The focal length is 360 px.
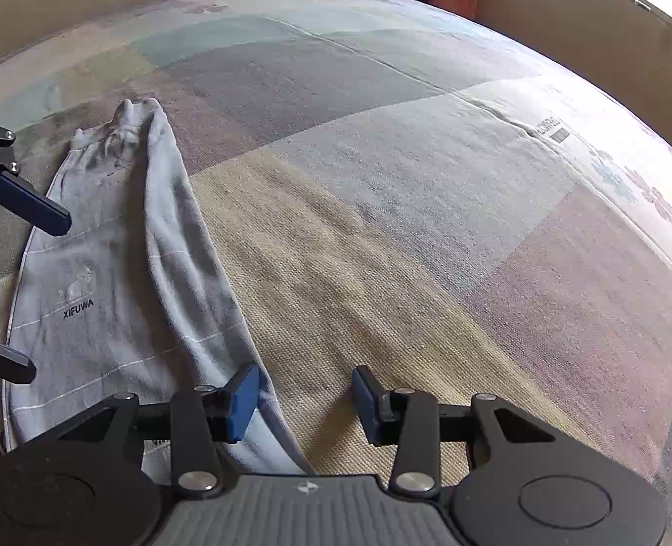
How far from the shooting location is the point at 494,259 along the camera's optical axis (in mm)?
215

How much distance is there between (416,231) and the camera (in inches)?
8.57

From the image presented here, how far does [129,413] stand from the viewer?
7.5cm

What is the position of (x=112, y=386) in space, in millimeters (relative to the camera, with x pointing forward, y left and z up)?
(139, 100, -51)

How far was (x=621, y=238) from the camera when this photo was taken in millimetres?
259

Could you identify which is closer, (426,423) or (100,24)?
(426,423)

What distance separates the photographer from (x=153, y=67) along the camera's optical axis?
35.9 centimetres

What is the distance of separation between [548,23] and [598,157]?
1.701 m

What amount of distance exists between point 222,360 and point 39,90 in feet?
1.625

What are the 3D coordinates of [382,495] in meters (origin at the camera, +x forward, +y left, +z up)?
(0.052, -0.008, -0.036)

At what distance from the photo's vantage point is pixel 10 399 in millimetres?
120

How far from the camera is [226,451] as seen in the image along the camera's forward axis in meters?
0.131

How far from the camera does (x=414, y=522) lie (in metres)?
0.046

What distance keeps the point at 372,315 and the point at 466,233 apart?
91 mm

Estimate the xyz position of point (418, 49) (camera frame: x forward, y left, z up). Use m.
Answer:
(0.494, -0.135, 0.353)

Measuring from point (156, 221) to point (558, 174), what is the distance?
0.342 metres

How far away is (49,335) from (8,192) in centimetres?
7.9

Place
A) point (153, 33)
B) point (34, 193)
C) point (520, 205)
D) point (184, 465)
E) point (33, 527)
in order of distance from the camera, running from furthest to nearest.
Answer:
point (153, 33)
point (520, 205)
point (34, 193)
point (184, 465)
point (33, 527)

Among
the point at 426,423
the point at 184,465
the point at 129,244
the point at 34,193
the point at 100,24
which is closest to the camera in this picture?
the point at 184,465

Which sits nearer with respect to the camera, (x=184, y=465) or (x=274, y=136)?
(x=184, y=465)

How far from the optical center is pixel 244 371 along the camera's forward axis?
135 millimetres

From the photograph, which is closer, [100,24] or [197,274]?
[197,274]

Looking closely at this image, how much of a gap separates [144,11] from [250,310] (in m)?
0.870
